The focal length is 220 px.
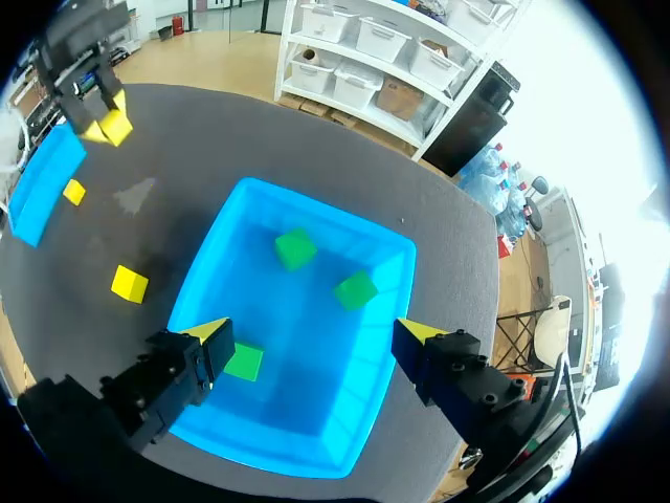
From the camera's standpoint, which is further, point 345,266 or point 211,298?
point 345,266

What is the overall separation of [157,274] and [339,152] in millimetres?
292

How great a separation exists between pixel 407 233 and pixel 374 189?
7.6 centimetres

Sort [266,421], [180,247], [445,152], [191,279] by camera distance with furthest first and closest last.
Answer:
[445,152]
[180,247]
[266,421]
[191,279]

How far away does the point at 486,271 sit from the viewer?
0.963ft

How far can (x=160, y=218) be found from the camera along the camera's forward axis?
0.719 ft

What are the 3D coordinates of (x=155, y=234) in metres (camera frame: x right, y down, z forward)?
(-0.200, -0.013, 0.212)

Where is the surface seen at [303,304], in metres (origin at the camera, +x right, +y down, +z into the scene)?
(-0.019, 0.060, 0.217)

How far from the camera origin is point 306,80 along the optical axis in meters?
1.154

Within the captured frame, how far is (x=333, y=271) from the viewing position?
9.24 inches

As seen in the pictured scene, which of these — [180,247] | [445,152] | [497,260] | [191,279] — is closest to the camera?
[191,279]

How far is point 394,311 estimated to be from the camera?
169mm

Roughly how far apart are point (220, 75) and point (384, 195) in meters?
2.082

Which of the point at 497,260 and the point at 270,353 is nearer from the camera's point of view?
the point at 270,353

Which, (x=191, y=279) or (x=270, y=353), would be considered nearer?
(x=191, y=279)

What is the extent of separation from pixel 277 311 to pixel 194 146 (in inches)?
10.33

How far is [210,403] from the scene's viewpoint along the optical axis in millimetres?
160

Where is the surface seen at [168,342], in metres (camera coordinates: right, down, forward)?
(-0.055, 0.035, 0.060)

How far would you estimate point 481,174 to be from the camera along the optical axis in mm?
1117

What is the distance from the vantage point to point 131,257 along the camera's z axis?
0.194 m

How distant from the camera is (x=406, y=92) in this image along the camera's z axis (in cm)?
110.0

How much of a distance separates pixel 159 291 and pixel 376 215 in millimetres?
279

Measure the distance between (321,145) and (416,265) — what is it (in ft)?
0.711
